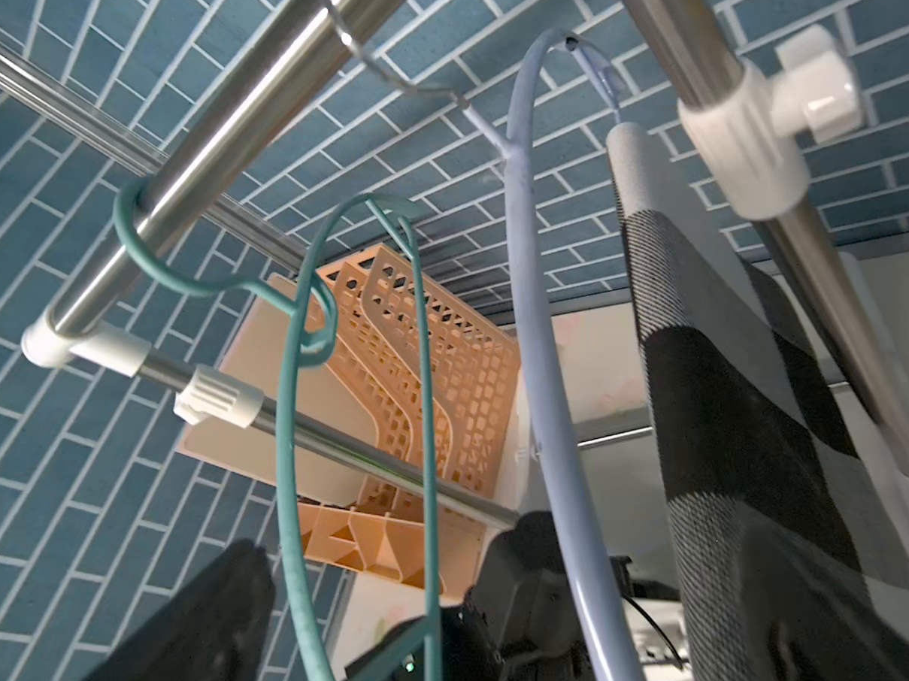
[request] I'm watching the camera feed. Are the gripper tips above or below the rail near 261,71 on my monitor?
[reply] below
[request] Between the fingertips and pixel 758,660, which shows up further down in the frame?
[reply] pixel 758,660
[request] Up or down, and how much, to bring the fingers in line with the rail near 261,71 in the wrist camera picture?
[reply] 2.5 inches up
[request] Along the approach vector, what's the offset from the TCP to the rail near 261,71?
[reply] about 5.2 inches
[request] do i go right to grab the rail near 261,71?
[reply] nope
